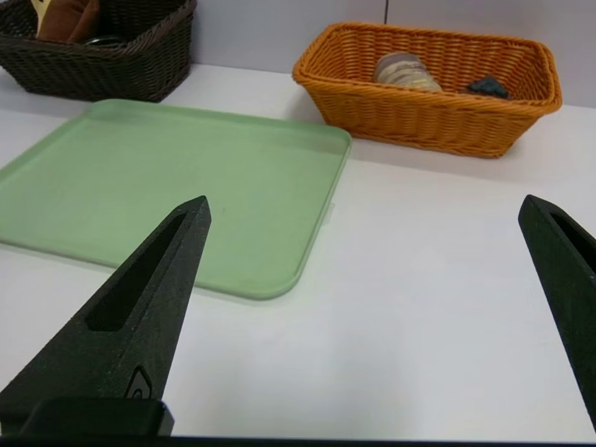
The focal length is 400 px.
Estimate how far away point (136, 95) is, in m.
0.578
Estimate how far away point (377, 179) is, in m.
0.466
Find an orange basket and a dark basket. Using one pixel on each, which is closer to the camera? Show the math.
Orange basket: pixel (453, 121), depth ≈ 44.9 cm
Dark basket: pixel (136, 70), depth ≈ 54.0 cm
Depths: 44.9 < 54.0
Closer: orange basket
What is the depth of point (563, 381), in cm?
29.2
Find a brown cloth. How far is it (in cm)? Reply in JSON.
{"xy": [69, 20], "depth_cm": 59.5}
